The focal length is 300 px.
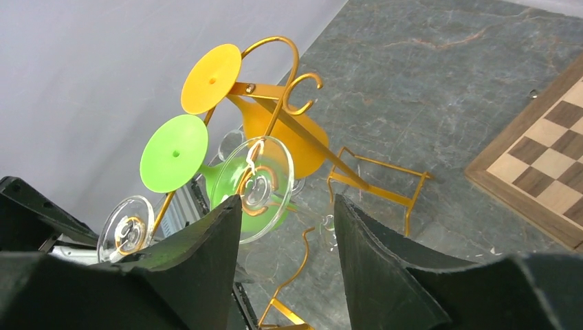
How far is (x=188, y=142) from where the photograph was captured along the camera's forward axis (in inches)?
10.30

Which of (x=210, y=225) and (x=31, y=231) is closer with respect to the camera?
(x=210, y=225)

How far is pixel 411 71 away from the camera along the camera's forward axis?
55.5cm

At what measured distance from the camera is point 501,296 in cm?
3.7

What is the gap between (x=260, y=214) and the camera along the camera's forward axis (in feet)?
0.642

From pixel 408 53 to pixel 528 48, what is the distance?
0.187 meters

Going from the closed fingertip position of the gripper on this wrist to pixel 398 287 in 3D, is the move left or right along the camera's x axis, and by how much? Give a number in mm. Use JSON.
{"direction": "right", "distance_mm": 24}

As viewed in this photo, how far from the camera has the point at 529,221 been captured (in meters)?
0.362

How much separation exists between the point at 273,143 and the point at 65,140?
0.680 m

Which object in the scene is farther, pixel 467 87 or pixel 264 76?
pixel 264 76

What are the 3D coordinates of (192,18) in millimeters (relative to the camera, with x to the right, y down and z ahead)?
(-215, -326, 651)

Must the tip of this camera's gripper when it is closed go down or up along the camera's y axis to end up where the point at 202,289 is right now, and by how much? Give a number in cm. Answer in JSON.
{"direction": "down", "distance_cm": 1.8}

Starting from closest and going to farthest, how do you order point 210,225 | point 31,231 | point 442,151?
1. point 210,225
2. point 31,231
3. point 442,151

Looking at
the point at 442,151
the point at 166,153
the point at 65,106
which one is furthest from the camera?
the point at 65,106

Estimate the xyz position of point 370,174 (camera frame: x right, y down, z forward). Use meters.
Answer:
(0.143, 0.014, 0.526)

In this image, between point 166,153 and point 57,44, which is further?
point 57,44

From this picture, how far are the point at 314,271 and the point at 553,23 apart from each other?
53.9 cm

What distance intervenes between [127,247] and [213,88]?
0.157m

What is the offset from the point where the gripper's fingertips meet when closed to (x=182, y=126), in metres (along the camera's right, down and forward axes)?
(-0.097, -0.054, 0.122)

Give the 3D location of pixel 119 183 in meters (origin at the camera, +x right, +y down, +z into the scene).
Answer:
(-0.457, 0.048, 0.793)

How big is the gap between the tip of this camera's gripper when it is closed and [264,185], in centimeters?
5.4

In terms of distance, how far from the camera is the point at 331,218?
21.27 inches

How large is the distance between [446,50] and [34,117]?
0.823m

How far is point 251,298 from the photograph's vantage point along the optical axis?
1.885 feet

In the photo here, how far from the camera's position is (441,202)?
1.452ft

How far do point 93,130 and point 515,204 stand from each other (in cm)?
81.2

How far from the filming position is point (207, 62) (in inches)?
11.43
